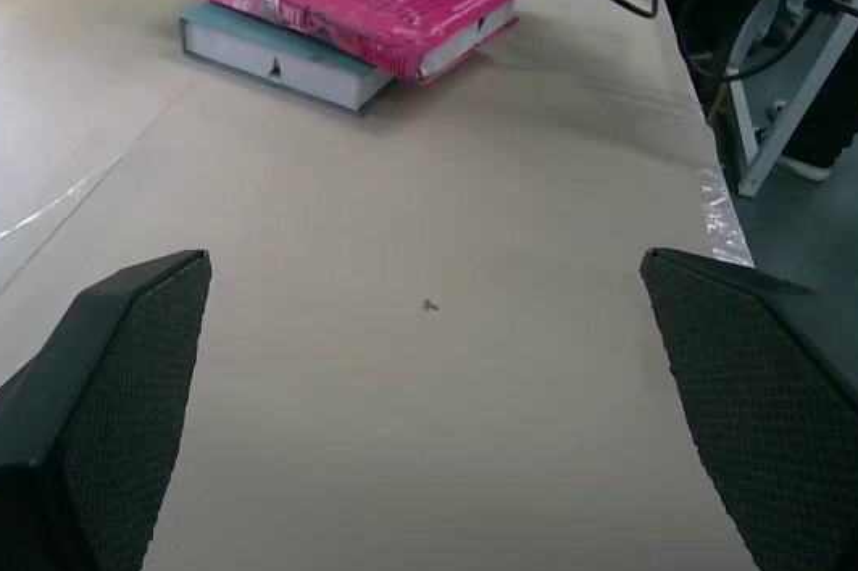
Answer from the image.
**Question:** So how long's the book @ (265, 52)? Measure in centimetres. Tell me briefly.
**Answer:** My estimate is 15.3 centimeters.

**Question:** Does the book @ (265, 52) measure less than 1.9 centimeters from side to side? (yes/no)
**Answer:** No.

